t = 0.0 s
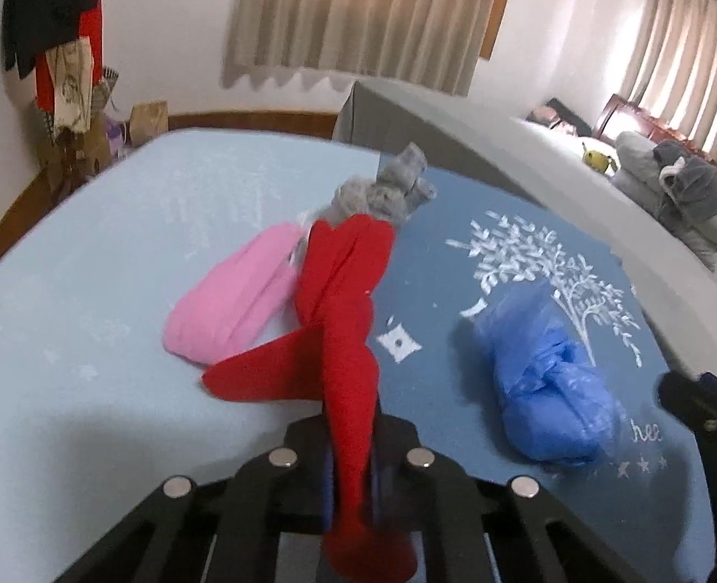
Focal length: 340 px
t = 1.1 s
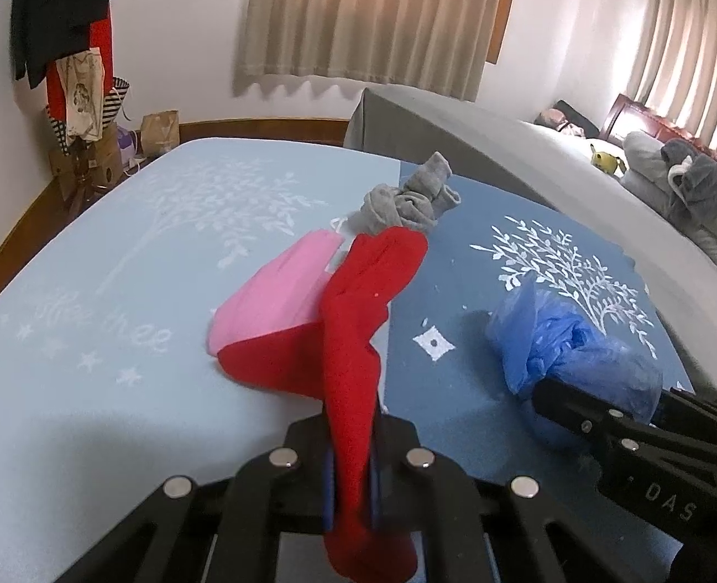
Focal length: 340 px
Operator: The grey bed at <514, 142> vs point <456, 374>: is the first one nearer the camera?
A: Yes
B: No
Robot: B
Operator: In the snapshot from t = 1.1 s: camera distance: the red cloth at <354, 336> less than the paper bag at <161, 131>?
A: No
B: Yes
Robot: B
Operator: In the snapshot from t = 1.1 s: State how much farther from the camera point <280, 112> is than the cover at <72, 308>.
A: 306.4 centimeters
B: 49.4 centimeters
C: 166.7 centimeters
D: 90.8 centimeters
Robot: C
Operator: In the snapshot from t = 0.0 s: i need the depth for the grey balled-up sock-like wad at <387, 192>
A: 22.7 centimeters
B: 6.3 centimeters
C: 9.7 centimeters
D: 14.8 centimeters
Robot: A
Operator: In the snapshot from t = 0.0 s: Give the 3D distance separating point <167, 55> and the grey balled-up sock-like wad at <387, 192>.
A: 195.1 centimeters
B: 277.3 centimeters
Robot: A
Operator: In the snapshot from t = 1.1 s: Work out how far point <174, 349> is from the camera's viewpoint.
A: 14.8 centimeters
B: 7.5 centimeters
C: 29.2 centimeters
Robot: A
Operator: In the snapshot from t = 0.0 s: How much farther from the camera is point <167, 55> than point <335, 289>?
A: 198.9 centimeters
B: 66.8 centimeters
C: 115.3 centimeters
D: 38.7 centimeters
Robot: C
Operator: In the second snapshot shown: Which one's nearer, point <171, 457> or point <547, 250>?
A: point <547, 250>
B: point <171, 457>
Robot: B
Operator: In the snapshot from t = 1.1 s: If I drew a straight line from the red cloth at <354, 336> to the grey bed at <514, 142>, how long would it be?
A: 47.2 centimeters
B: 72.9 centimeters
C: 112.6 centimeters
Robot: C
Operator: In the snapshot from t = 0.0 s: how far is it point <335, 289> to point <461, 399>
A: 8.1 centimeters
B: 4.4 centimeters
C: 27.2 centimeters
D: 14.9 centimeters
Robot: A
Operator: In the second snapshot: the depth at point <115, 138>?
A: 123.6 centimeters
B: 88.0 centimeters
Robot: A
